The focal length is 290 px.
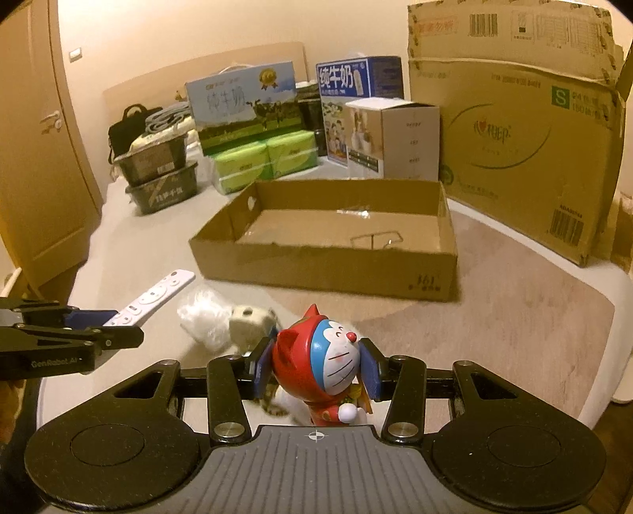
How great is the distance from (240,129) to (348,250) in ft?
1.75

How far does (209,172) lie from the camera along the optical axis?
28.60 inches

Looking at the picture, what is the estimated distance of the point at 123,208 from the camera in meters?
0.76

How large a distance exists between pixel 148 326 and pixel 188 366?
0.10 metres

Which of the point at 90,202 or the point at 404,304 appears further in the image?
the point at 90,202

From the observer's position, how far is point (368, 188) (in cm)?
47.9

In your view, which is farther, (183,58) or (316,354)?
(183,58)

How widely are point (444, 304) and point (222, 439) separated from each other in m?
0.32

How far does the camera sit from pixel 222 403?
0.07 m

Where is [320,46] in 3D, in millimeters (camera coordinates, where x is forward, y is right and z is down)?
(1453, 26, -1425)

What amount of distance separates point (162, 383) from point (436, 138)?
0.56 m

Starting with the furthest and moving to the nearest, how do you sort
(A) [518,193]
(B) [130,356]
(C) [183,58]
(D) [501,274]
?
1. (C) [183,58]
2. (A) [518,193]
3. (D) [501,274]
4. (B) [130,356]

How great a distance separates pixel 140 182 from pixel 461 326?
0.74 m

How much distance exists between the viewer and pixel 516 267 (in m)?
0.35

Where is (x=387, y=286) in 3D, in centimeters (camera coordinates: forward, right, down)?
(32.9, 8.1, 1.4)

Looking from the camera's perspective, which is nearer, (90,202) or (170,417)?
(170,417)

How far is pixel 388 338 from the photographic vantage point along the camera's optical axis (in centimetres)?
29.5

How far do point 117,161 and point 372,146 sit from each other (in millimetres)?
604

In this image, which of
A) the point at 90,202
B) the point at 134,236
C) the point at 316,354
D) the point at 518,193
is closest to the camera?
the point at 316,354

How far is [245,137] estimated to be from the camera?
0.68m

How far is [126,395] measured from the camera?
0.07 m

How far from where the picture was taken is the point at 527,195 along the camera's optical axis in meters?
0.37

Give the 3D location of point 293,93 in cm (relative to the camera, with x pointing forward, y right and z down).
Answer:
(66.7, -5.9, -46.8)
